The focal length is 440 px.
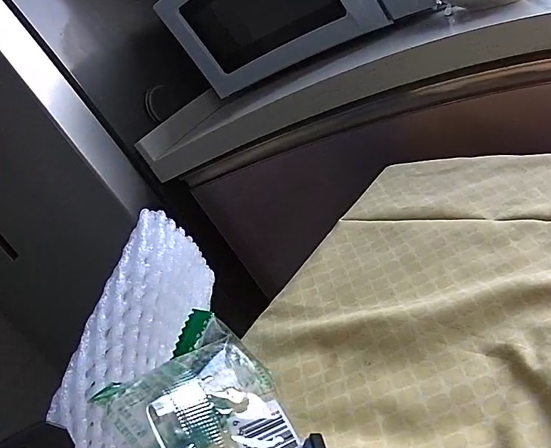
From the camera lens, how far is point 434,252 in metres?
0.27

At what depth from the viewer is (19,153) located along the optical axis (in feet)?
2.32

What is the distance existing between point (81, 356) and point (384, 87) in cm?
46.2

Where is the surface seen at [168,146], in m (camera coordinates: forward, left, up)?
(0.759, 0.186, 0.145)

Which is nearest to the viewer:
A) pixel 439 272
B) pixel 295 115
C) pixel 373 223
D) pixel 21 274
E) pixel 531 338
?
pixel 531 338

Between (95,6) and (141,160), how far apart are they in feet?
1.16

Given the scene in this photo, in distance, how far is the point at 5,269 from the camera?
104.7cm

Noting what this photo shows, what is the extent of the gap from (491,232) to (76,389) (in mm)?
252

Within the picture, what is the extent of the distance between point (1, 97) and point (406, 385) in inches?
29.67

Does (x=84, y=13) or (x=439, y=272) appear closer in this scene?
(x=439, y=272)

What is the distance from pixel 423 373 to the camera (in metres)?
0.20

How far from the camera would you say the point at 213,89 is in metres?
0.88

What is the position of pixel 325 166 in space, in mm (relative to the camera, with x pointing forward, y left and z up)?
(610, -70, 82)

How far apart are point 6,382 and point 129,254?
1.46 metres

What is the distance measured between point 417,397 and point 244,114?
1.651 ft

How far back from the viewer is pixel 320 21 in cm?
67.9

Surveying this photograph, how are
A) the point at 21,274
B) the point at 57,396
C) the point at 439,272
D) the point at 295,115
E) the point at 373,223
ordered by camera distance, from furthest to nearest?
the point at 21,274 → the point at 295,115 → the point at 373,223 → the point at 439,272 → the point at 57,396

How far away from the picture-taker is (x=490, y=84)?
1.455 feet

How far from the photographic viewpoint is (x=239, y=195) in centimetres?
70.9

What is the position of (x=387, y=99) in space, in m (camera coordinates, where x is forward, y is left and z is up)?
(0.514, -0.136, 0.158)

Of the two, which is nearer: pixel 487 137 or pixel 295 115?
pixel 487 137

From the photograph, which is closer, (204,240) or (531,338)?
(531,338)

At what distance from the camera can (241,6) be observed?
0.72 metres
